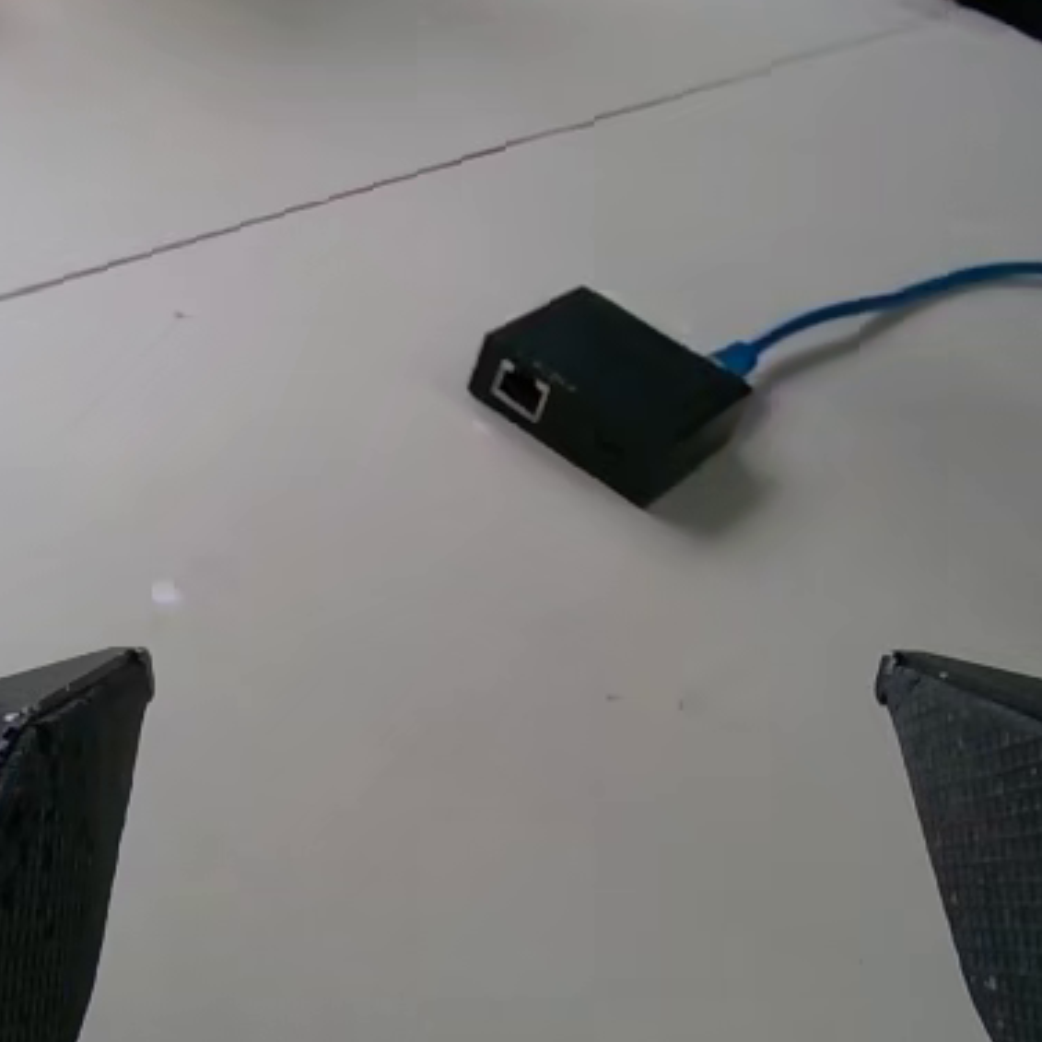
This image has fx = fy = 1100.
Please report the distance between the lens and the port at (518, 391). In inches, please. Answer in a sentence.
Relative to the camera, the port at (518, 391) sits at a depth of 10.6 in.
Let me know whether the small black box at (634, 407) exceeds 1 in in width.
Yes
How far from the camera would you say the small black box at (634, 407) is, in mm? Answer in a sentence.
Measured from the camera, the small black box at (634, 407) is 261 mm away.
